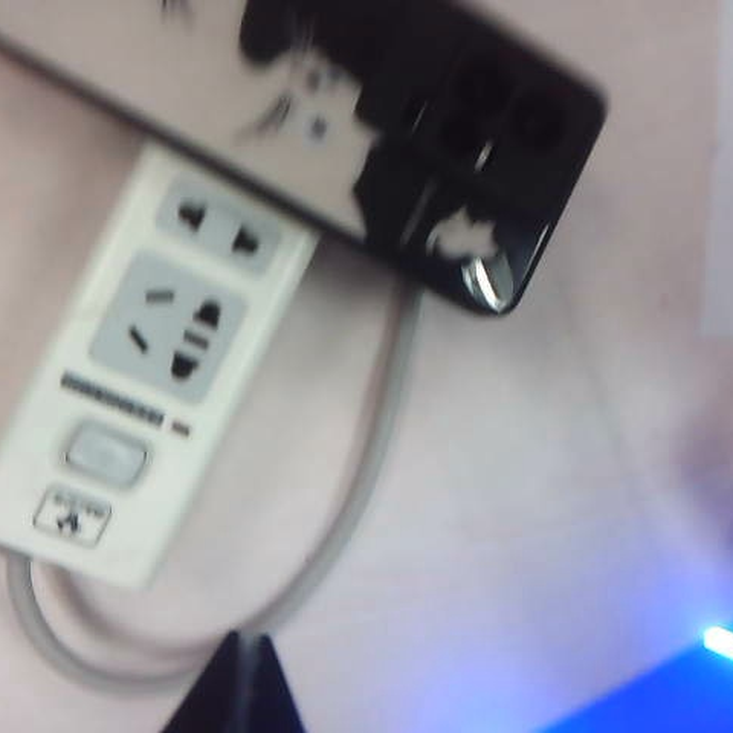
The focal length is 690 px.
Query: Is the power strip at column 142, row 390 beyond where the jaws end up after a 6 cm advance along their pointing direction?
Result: yes
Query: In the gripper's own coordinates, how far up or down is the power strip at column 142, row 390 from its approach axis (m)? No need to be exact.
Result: down 0.02 m
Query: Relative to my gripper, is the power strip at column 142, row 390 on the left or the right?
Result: left
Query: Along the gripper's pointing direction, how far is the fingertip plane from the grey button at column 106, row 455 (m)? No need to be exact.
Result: about 0.09 m
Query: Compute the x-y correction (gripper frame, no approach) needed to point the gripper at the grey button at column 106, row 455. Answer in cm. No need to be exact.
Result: left 5 cm, down 4 cm
